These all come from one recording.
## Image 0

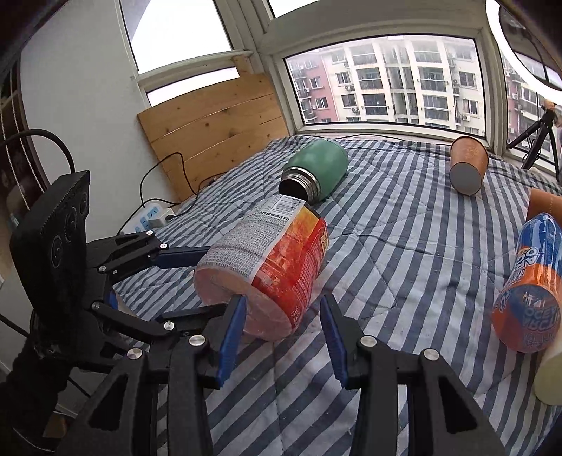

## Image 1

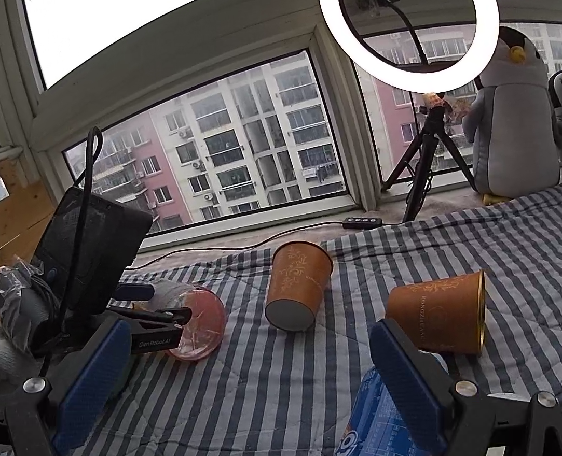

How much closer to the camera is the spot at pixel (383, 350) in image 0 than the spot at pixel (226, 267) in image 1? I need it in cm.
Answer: 43.9 cm
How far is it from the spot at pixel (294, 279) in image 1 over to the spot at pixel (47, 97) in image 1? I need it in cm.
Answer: roughly 69.7 cm
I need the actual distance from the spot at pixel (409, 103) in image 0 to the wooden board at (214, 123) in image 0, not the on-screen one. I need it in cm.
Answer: roughly 56.9 cm
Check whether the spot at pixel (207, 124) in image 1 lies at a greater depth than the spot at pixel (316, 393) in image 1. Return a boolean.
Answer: true
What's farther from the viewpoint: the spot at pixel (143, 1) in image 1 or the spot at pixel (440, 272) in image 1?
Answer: the spot at pixel (143, 1) in image 1
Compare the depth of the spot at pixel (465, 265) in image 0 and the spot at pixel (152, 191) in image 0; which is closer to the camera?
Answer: the spot at pixel (465, 265) in image 0
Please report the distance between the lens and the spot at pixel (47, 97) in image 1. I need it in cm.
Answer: roughly 55.6 cm
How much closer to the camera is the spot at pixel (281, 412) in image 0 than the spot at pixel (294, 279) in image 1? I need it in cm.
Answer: 21.4 cm
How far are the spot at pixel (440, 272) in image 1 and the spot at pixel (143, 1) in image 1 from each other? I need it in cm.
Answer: roughly 68.9 cm
